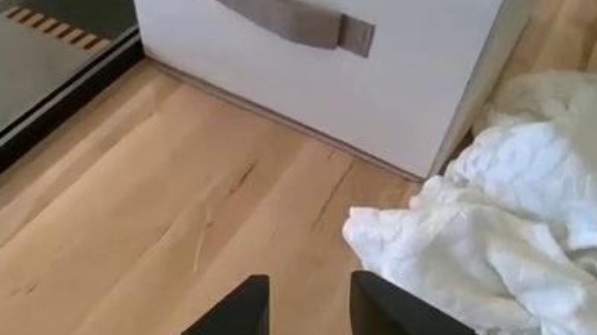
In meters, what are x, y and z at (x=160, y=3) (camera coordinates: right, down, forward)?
(-0.109, -0.128, 0.395)

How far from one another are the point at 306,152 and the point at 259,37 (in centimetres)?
9.9

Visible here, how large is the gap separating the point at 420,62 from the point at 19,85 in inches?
71.79

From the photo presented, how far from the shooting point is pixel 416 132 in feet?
1.183

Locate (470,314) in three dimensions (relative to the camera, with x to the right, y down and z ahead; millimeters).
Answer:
(96, 83, 281)

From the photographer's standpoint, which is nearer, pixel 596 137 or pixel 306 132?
pixel 596 137

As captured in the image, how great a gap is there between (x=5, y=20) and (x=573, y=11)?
213.7 cm

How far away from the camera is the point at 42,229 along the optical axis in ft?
1.128

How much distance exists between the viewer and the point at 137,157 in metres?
0.395

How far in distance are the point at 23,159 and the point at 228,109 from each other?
173 millimetres

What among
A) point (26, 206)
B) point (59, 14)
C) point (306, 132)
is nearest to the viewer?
point (26, 206)

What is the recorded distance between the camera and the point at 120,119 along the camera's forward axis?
0.421 m

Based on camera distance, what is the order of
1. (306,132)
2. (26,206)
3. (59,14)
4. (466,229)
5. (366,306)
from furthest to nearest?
(59,14) → (306,132) → (26,206) → (466,229) → (366,306)

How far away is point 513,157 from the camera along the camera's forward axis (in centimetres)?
29.7

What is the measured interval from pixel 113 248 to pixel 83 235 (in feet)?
0.082

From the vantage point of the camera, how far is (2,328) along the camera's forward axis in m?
0.295

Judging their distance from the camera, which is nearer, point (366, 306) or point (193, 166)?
point (366, 306)

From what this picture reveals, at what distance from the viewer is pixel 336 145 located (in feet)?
1.361

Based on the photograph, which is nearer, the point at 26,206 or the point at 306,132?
the point at 26,206

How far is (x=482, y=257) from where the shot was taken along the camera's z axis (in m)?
0.296

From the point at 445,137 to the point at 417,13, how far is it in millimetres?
91

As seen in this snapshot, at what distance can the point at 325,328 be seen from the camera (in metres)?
0.314

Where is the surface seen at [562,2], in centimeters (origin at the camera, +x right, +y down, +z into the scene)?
(29.3, -18.3, 59.4)
